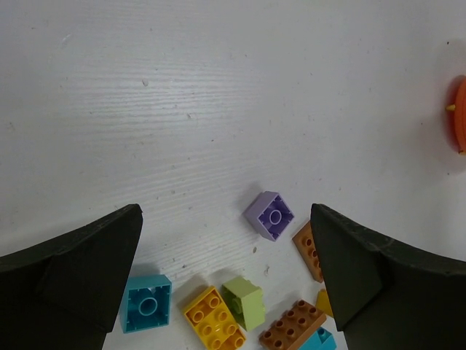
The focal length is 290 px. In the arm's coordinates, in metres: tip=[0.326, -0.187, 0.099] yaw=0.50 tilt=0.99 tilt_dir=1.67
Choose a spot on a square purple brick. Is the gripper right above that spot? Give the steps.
Square purple brick: pixel (269, 214)
Spot straight below the gripper: (171, 198)
Error right in the picture ≈ 0.081 m
Error up in the picture ≈ -0.017 m
Picture right, in the arm's axes = (cos(yaw), sin(yaw)) = (cos(0.50), sin(0.50)) = (0.878, 0.479)
Picture up, in the arm's axes = (-sin(yaw), cos(yaw)) = (-0.479, 0.878)
Move = error right × picture right + error up × picture up = 0.081 × (0.878, 0.479) + (-0.017) × (-0.479, 0.878) = (0.079, 0.024) m
Target = tip + move = (0.326, -0.187) + (0.079, 0.024) = (0.405, -0.163) m
Length of the move = √(0.079² + 0.024²) = 0.083 m
Lined up (within 0.02 m)? 0.083 ≥ 0.02, so no
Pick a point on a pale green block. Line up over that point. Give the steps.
Pale green block: pixel (242, 295)
Spot straight below the gripper: (171, 198)
Error right in the picture ≈ 0.051 m
Error up in the picture ≈ -0.080 m
Picture right, in the arm's axes = (cos(yaw), sin(yaw)) = (cos(0.50), sin(0.50)) = (0.878, 0.479)
Picture up, in the arm's axes = (-sin(yaw), cos(yaw)) = (-0.479, 0.878)
Move = error right × picture right + error up × picture up = 0.051 × (0.878, 0.479) + (-0.080) × (-0.479, 0.878) = (0.083, -0.046) m
Target = tip + move = (0.326, -0.187) + (0.083, -0.046) = (0.409, -0.233) m
Length of the move = √(0.083² + (-0.046)²) = 0.095 m
Lined up to begin with (within 0.02 m)? 0.095 ≥ 0.02, so no
